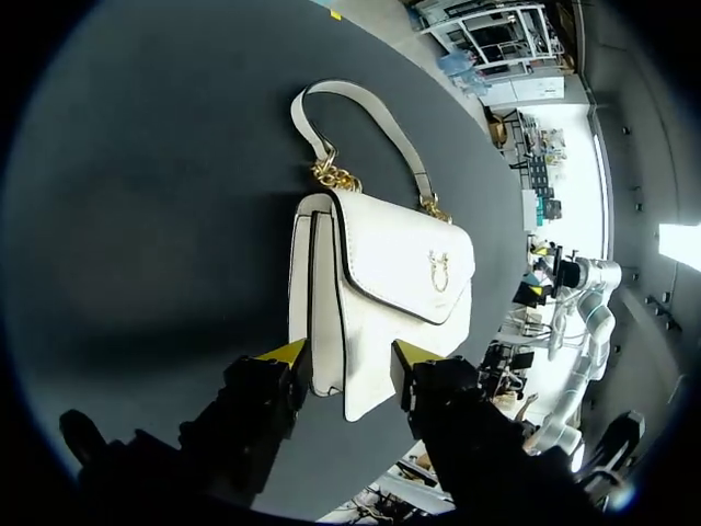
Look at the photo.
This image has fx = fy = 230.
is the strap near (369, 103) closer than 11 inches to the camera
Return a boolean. true
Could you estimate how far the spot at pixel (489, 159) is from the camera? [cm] approximately 52.1 centimetres
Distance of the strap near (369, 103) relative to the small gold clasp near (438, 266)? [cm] approximately 16.3 centimetres
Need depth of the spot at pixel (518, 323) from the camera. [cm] approximately 375.5 centimetres
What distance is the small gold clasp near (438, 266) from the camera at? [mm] approximately 164 millimetres
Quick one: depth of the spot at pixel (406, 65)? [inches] approximately 9.6 inches
